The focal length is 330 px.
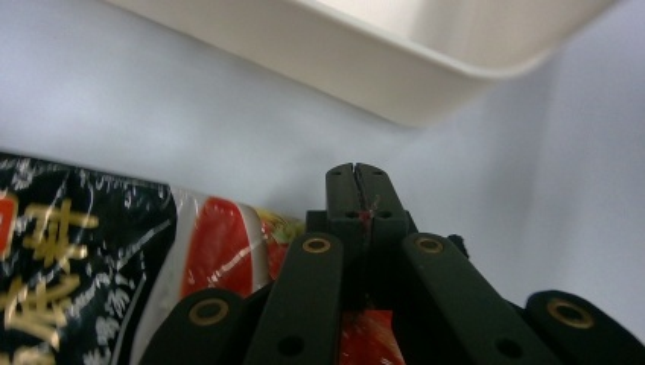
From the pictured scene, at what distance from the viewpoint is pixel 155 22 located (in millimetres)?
133

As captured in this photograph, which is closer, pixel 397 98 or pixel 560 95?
pixel 397 98

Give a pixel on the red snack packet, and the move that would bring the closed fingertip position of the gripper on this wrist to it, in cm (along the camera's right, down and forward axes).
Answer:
[221,248], offset (-3.6, 1.0, -3.0)

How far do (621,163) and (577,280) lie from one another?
66 millimetres

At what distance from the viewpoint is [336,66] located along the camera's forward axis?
10.8cm

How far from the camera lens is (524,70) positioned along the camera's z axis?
0.091 metres

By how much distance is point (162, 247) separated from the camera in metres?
0.083

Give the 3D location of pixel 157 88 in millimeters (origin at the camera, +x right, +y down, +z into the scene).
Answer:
(-63, -36, 127)

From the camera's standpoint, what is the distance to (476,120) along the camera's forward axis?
0.490 ft

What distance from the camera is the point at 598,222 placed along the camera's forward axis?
5.76 inches

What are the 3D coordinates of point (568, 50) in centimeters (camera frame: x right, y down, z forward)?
(13.0, -6.9, 17.1)

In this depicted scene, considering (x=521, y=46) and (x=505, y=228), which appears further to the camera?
(x=505, y=228)

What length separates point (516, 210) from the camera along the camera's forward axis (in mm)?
141

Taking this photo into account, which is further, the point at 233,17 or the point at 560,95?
the point at 560,95

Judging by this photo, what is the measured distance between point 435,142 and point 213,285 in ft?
0.351

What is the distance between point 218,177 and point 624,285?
175 mm

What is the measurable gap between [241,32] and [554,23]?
0.096 m

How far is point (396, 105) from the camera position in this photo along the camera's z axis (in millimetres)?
120
